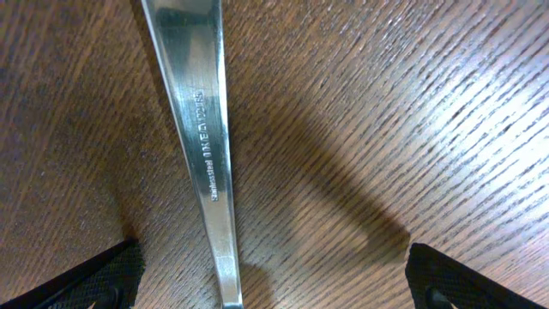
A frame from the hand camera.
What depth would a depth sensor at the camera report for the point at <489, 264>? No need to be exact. Depth: 10 cm.
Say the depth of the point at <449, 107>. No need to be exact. Estimated at 8 cm.
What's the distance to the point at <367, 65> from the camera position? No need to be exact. I'd estimate 7 cm.
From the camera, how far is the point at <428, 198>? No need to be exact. 9 cm from the camera.
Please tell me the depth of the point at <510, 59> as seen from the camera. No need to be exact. Roughly 7 cm from the viewpoint.
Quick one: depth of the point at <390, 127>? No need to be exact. Roughly 8 cm.
